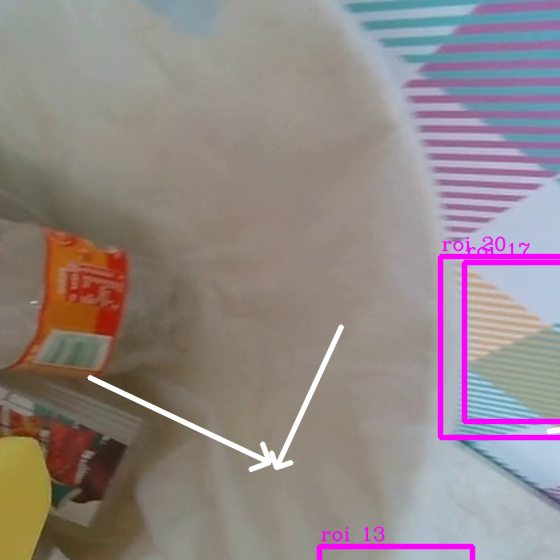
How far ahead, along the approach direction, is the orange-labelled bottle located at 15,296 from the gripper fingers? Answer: About 12.9 centimetres.
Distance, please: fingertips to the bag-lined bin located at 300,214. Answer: About 13.5 centimetres.
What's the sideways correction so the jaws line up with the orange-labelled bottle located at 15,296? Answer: Left 12.6 centimetres.
